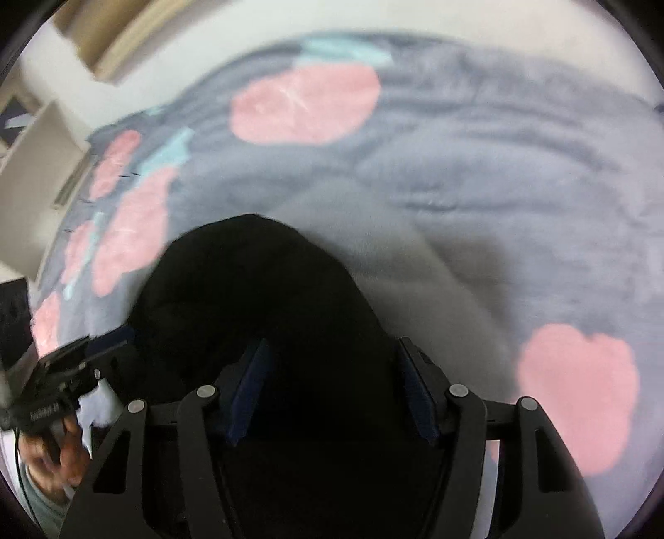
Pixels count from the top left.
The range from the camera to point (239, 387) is eight centimetres.
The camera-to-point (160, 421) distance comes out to six centimetres.
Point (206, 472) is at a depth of four centimetres.
